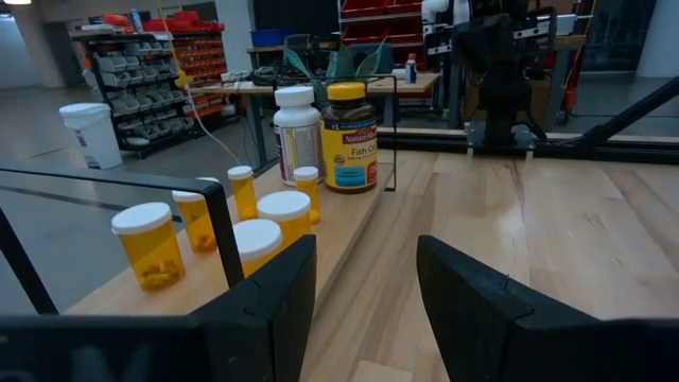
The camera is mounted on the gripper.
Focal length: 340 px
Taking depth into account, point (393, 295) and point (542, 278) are 15.7 cm apart.
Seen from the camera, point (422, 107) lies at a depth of 396.9 cm.
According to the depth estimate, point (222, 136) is 429.4 cm from the camera.
